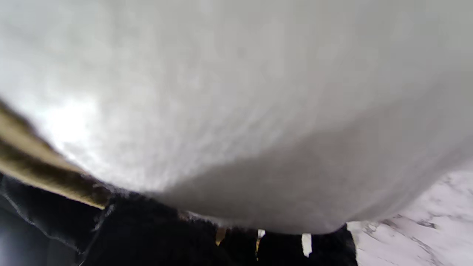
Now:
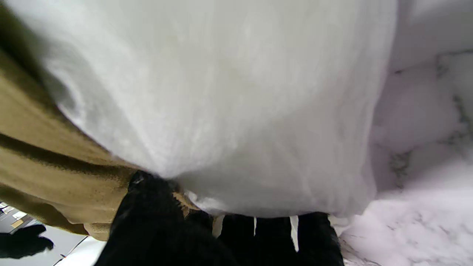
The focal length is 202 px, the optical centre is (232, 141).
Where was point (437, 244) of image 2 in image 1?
[463, 204]
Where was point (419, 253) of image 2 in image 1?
[441, 209]
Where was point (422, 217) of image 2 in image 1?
[451, 180]
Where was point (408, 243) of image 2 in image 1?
[431, 200]
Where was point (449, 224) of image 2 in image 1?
out of view
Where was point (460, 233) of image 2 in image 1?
out of view
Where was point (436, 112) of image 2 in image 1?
out of view
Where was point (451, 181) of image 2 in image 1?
out of view
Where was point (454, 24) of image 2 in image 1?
out of view
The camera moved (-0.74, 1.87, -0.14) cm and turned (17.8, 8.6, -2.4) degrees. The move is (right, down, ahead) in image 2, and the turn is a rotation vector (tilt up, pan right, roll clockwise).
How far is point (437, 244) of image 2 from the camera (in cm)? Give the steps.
Match in image 1: (463, 204)
Lens distortion: too large to triangulate
Depth ≈ 12.8 cm
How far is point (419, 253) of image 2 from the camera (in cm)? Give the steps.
Match in image 1: (441, 209)
Lens distortion: too large to triangulate
Depth ≈ 13.9 cm
